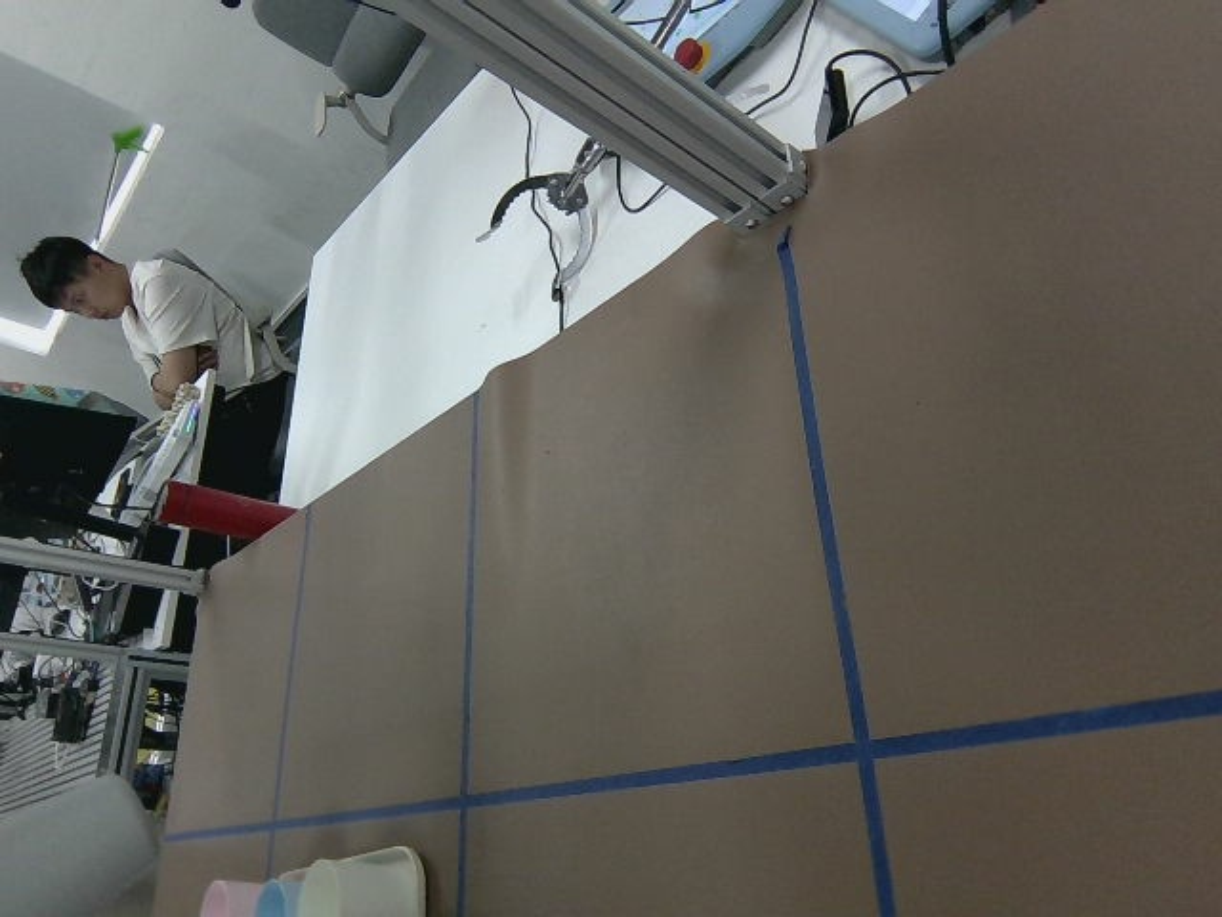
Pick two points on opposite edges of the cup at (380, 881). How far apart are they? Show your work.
Physical span ~ 10.1 cm
Opposite edges: (304, 881), (424, 881)
Span in pixels = 424 - 304 = 120 px
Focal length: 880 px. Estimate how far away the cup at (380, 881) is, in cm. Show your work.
Depth = focal length * physical span / span in pixels = 880 * 10.1 / 120 = 74.1 cm
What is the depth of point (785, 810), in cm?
51.0
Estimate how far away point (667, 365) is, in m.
0.691
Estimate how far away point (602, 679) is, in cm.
65.5
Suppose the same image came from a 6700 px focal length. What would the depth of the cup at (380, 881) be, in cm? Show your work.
Depth = focal length * physical span / span in pixels = 6700 * 10.1 / 120 = 563.9 cm
